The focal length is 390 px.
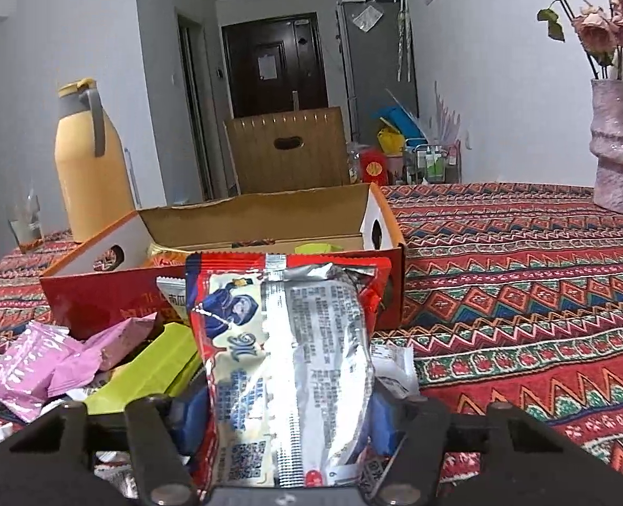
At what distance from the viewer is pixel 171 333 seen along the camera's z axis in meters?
0.254

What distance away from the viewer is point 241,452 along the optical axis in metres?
0.106

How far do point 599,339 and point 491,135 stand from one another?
1.489m

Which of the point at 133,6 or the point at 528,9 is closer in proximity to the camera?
the point at 528,9

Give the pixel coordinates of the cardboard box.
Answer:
(234, 219)

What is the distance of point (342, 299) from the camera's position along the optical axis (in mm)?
136

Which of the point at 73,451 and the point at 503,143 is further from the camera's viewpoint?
the point at 503,143

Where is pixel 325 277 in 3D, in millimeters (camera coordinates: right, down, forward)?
(5, 9, 146)

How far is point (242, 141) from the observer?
1217 millimetres

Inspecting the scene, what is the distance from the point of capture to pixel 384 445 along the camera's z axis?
0.094 m

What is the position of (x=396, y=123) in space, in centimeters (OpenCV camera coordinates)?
(60.0, -91.2, 259.4)

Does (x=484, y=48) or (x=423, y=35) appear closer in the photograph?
(x=484, y=48)

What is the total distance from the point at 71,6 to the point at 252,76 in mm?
2550

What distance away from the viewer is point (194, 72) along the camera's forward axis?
356.1cm

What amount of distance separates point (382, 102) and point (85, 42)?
237.9 centimetres

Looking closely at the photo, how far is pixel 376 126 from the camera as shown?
116.58 inches

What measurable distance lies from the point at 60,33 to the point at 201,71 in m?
1.659

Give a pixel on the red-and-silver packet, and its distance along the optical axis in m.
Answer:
(287,361), 0.121 m

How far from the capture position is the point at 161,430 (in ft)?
0.240
